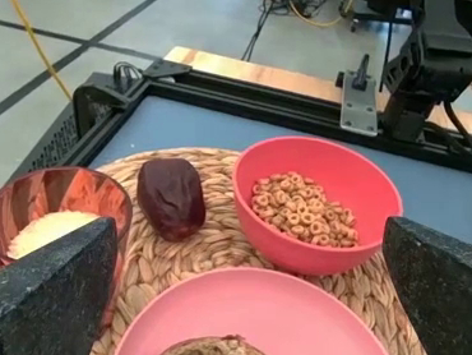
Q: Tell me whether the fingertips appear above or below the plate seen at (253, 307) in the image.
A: The fingertips appear above the plate seen at (253, 307) in the image.
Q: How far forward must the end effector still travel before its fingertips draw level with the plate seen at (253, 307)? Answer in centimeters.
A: The plate seen at (253, 307): 17.9 centimeters.
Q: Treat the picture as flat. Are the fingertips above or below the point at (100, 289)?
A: The fingertips appear above the point at (100, 289) in the picture.
